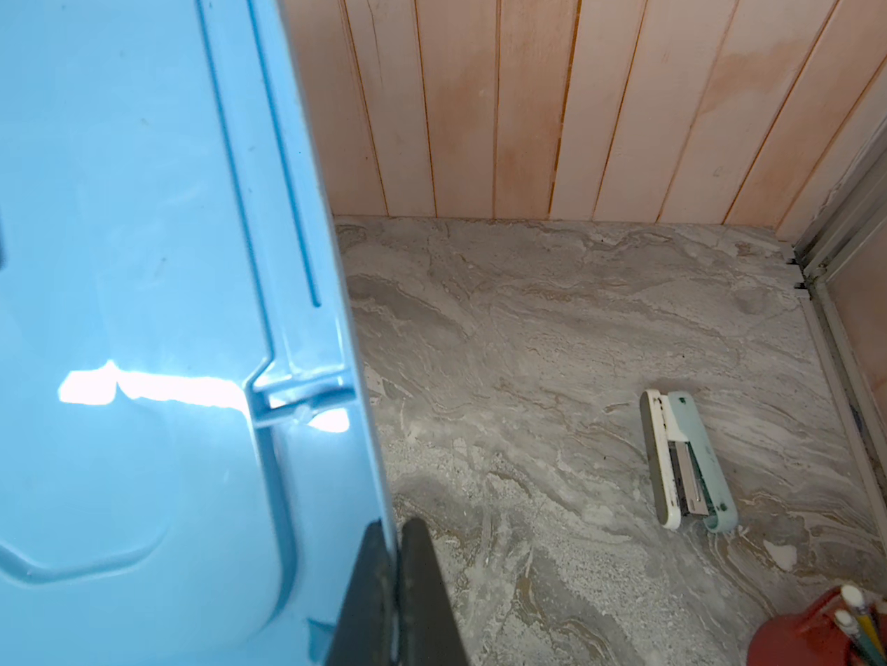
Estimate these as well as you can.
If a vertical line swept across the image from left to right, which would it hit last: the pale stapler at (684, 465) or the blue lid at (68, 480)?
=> the pale stapler
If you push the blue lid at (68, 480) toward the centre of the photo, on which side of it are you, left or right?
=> left
